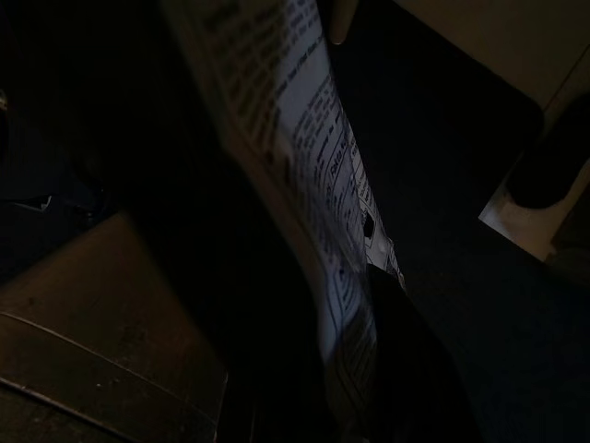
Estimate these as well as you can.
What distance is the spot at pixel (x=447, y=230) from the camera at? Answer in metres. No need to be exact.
Estimated at 0.62 m.

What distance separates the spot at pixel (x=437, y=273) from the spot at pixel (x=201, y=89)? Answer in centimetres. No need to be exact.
My estimate is 62 cm.

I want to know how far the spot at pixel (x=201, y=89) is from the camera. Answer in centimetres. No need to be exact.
Estimated at 5 cm.

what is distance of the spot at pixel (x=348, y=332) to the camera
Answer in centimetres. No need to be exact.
Depth: 6 cm.

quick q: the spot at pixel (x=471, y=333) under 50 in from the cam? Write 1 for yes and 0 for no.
1

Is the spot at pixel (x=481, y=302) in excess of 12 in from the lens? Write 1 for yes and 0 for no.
1

